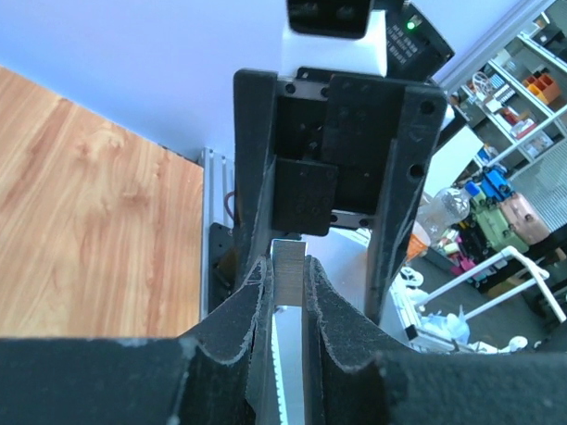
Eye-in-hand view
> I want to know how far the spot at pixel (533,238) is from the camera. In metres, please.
about 3.845 metres
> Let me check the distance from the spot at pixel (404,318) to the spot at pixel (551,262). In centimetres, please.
about 386.0 centimetres
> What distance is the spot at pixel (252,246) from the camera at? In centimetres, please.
about 19.4 centimetres
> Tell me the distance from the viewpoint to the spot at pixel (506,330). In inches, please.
about 136.4 inches
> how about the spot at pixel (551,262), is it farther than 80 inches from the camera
yes
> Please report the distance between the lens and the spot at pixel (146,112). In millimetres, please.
about 751 millimetres
